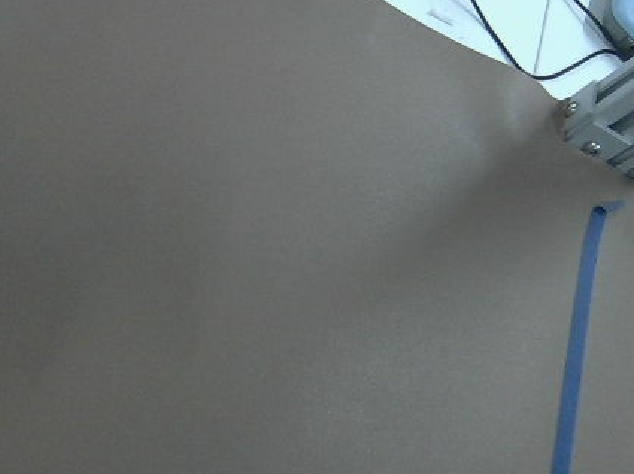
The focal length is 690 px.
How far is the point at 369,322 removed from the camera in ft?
1.04

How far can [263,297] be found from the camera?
30.2 centimetres

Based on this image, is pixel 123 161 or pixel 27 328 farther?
pixel 123 161

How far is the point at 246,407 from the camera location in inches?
11.08

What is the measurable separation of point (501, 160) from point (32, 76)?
247 millimetres

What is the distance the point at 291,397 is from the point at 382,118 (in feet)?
0.51

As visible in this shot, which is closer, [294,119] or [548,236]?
[294,119]

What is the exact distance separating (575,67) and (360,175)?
0.36m

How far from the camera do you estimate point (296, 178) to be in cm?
33.1

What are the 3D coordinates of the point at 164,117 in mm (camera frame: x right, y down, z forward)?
(-70, -55, 314)

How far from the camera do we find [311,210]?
12.91 inches

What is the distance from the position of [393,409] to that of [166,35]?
0.20 meters

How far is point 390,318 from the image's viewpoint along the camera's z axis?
1.063 feet

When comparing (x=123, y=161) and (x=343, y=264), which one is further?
(x=343, y=264)

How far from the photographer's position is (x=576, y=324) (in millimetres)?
368

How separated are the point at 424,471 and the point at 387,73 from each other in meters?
0.20

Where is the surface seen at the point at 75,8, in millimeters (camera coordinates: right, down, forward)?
(-113, -107, 316)

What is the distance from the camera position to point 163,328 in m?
0.28

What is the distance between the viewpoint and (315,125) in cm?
34.7

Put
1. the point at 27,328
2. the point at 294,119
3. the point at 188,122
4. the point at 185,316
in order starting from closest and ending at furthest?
1. the point at 27,328
2. the point at 185,316
3. the point at 188,122
4. the point at 294,119

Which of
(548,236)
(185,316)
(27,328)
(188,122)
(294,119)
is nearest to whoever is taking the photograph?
(27,328)

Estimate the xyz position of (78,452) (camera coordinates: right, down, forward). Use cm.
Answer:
(-8.6, 7.8, 25.0)

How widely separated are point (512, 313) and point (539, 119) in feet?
0.42
